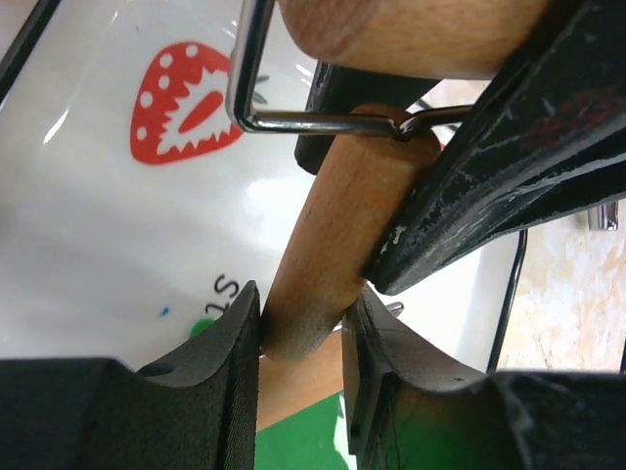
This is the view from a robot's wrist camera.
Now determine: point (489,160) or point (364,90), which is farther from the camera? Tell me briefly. Point (364,90) sits farther back.
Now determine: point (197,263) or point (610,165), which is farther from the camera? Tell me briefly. Point (197,263) sits farther back.
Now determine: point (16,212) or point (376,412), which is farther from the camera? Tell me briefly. Point (16,212) sits farther back.
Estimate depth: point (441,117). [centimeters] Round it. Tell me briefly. Point (441,117) sits about 8 cm away.
